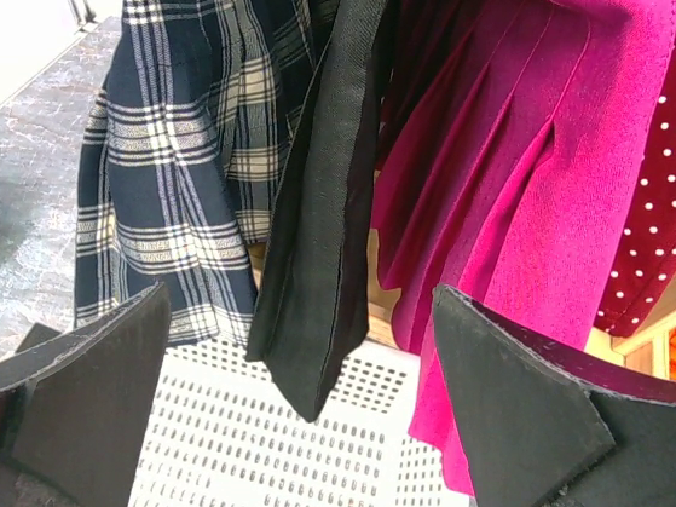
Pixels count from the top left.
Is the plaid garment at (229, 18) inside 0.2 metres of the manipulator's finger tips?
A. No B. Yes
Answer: A
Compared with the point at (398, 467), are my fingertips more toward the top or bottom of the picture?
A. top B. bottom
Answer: A
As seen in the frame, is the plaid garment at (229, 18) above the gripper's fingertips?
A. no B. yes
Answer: B
